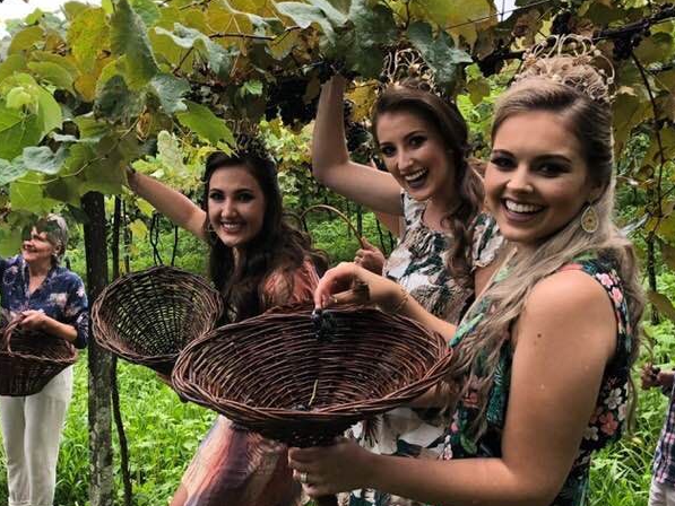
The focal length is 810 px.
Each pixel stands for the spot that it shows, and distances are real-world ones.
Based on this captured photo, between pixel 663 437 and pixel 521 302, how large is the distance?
1.85 meters

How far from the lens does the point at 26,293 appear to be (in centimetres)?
396

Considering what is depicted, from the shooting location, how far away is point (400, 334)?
1.73 meters

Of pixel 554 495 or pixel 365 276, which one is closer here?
pixel 554 495

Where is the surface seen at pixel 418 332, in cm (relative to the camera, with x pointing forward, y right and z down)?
(165, 16, 16)

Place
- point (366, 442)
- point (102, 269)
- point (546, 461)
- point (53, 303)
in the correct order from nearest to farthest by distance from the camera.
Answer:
point (546, 461), point (366, 442), point (102, 269), point (53, 303)

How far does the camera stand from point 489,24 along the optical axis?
2049mm

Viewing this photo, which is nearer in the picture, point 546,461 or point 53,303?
point 546,461

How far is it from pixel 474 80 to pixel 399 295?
917mm

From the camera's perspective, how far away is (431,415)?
79.1 inches

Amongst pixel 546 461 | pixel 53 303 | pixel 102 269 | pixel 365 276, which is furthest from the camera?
pixel 53 303

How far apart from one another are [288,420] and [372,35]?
3.09 ft

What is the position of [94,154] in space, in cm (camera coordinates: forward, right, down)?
(167, -51, -21)

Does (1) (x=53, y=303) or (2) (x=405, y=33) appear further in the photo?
(1) (x=53, y=303)

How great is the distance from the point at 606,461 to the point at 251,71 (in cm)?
294

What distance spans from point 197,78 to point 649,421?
3648 millimetres

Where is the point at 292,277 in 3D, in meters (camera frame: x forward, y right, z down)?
(2.44, -0.14, 0.07)

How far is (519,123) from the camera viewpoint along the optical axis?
136cm

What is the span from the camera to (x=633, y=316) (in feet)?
4.71

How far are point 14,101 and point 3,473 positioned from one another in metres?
3.77

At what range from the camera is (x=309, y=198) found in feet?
53.4

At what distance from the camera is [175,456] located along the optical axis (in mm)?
4731

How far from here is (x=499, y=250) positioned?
6.22 feet
